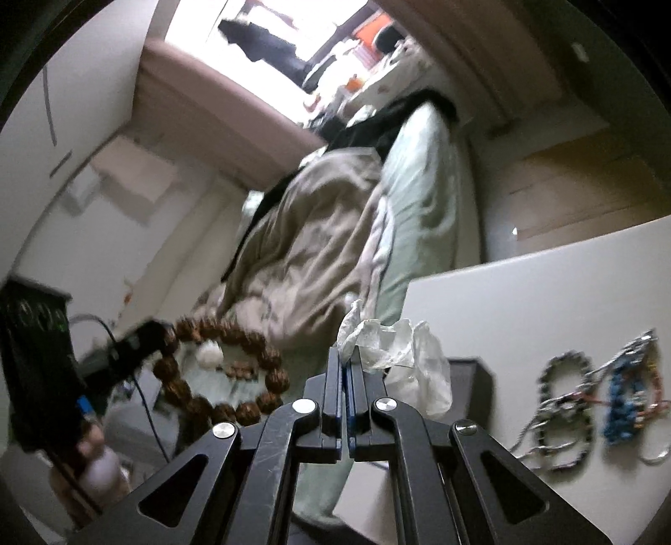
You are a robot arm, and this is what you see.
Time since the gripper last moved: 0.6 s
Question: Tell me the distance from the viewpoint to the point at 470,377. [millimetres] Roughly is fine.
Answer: 191

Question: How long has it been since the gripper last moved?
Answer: 0.6 s

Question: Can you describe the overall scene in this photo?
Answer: A black two-jawed gripper holds a crumpled white tissue-like piece beside a white tabletop with bracelets on it. A string of brown beads is held up at the left by another dark device. Behind them is a bed with rumpled covers, with curtains and a bright window at the far end of the room.

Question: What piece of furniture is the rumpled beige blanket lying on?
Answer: A bed.

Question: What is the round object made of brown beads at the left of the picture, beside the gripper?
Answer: It is a beaded bracelet with one white bead.

